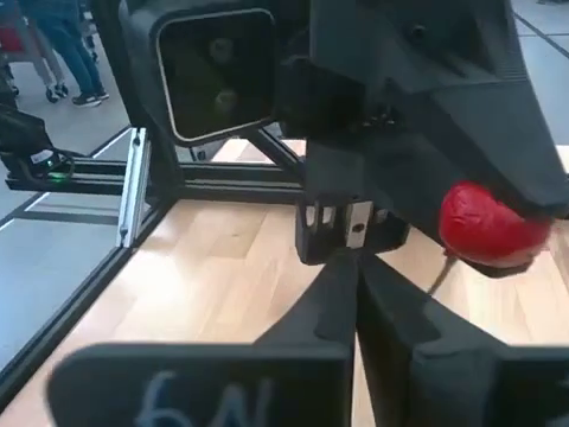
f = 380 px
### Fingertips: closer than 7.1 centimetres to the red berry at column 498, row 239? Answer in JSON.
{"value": true}

